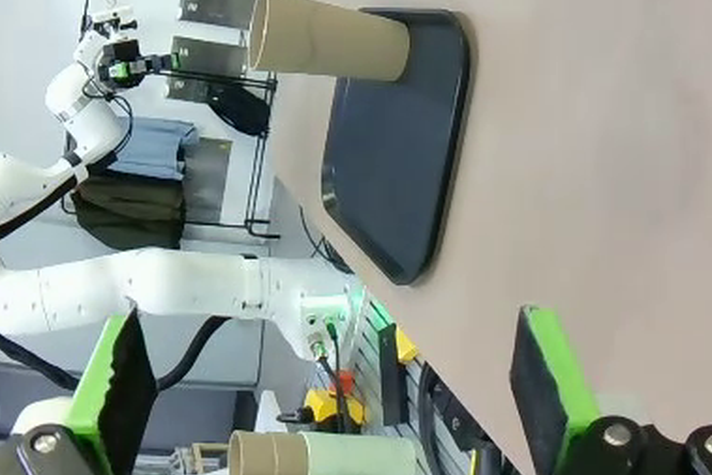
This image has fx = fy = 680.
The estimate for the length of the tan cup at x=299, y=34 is one hundred sixty-nine millimetres.
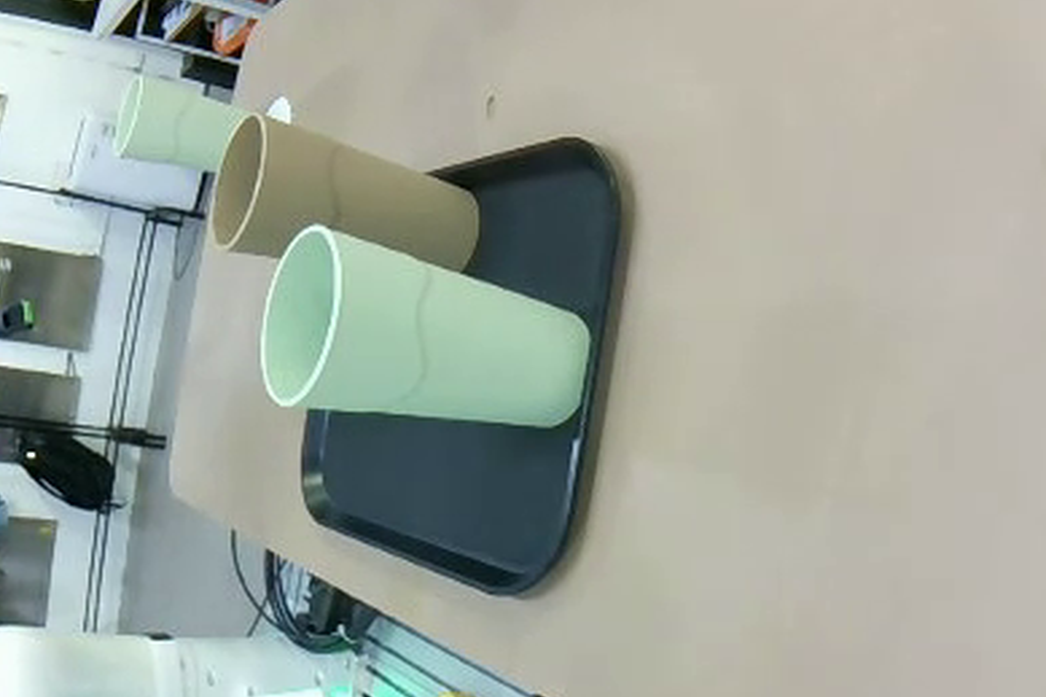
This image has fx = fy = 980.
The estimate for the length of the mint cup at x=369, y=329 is one hundred seventy-two millimetres.
